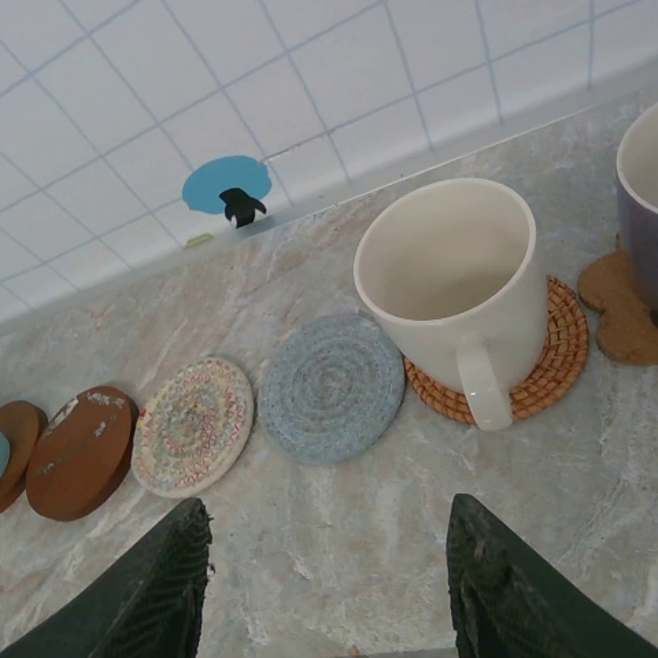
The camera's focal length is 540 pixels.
**Question:** In the picture, would the brown coaster near <82, 450> be moved right or left to get to the woven coaster near <561, 350>?
**Answer:** right

**Question:** The brown coaster near <82, 450> won't move. To reach it, does the woven coaster near <561, 350> go up or down in the image?
**Answer:** down

**Question:** Would a person carrying the cream mug near <462, 294> over to the woven coaster near <561, 350> have to move it toward the right or the left side of the photo?
**Answer:** right

**Question:** Relative to the cream mug near <462, 294>, is the brown coaster near <82, 450> up or down in the image?
**Answer:** down

